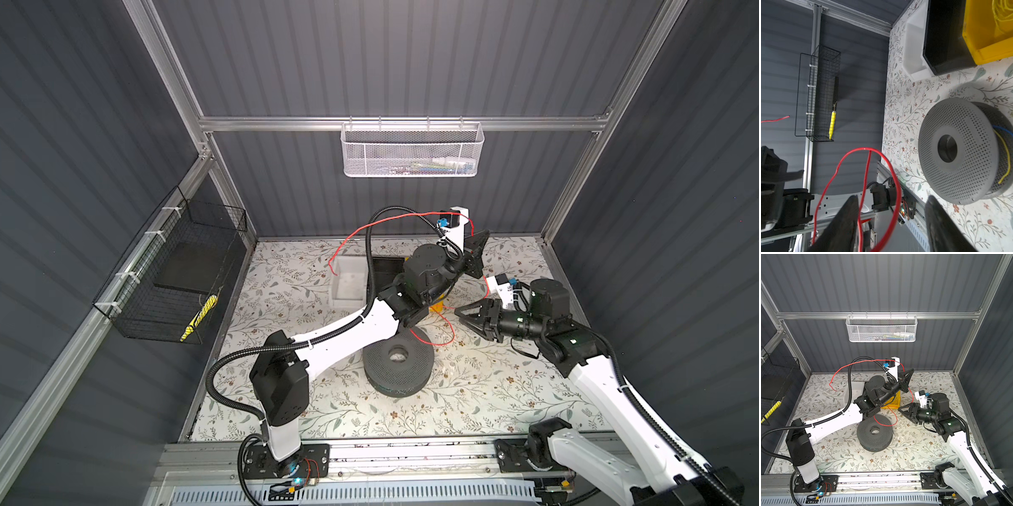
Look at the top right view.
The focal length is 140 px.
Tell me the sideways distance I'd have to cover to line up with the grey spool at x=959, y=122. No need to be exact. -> Right by 5 inches
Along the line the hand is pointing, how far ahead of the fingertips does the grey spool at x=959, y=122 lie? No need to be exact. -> 7 inches
